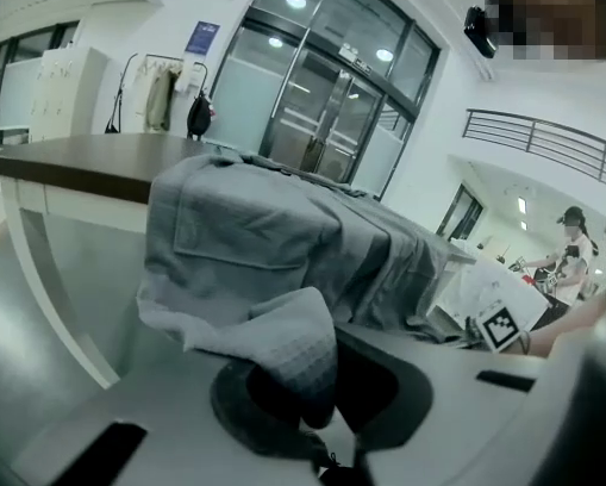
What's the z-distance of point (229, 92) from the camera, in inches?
About 76.0in

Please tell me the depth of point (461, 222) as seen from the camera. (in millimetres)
About 4735mm

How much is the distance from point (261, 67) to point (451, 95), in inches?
About 147.1in

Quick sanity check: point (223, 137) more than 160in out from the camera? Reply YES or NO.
NO

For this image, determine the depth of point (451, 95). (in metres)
About 2.319m

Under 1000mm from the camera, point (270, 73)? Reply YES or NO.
NO

